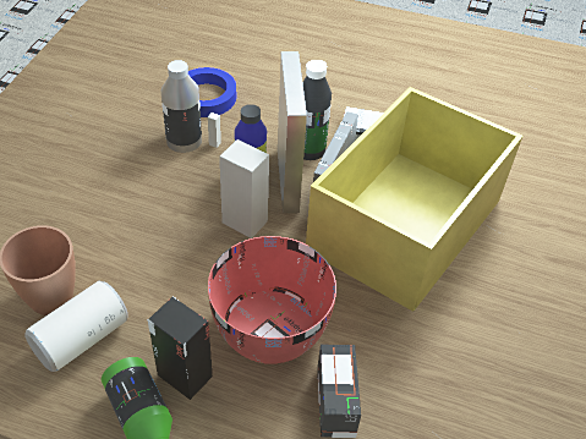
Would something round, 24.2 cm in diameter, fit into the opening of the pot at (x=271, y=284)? no
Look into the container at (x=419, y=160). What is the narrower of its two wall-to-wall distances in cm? 16.7
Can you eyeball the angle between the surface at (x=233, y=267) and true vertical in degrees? 8
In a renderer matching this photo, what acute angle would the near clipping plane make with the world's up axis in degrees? 48
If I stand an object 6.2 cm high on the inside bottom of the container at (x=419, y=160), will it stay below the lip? yes
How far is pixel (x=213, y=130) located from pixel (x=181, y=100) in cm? 8.4
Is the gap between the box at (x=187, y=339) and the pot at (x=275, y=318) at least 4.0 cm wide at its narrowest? no
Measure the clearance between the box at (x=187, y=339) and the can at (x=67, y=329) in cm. 7.8
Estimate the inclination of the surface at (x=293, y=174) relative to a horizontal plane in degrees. 90
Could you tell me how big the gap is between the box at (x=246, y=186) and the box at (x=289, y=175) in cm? 2.9
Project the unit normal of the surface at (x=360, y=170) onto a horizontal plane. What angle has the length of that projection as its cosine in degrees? 0
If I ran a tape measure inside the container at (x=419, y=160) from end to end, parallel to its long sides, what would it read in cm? 24.7
